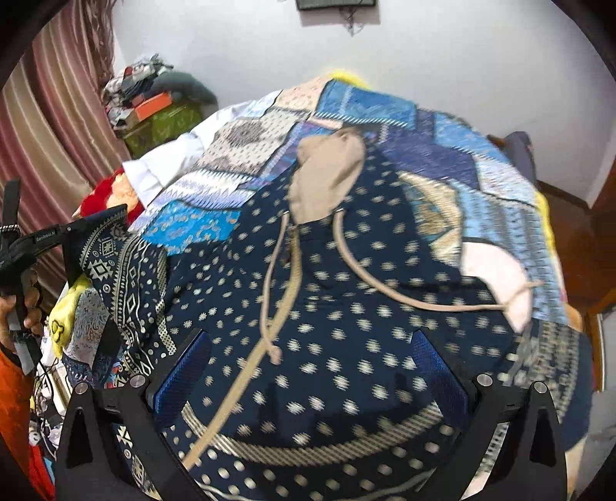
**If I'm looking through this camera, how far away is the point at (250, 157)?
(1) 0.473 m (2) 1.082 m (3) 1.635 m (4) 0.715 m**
(1) 0.473 m

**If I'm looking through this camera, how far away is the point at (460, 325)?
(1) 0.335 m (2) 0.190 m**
(2) 0.190 m

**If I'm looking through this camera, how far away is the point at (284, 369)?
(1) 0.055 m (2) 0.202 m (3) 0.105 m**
(2) 0.202 m

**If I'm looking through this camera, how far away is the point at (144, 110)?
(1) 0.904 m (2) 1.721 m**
(1) 0.904 m

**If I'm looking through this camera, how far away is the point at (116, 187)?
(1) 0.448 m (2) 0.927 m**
(1) 0.448 m

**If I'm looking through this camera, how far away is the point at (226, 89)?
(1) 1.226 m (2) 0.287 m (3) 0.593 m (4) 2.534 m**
(1) 1.226 m

